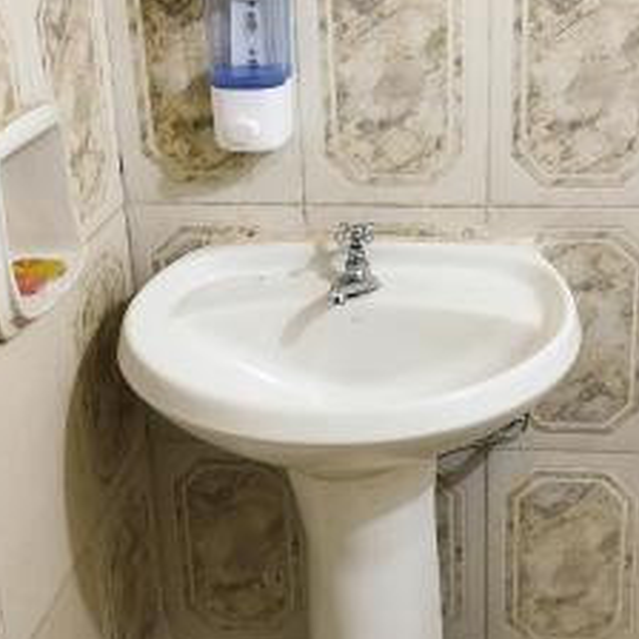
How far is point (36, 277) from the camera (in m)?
1.178
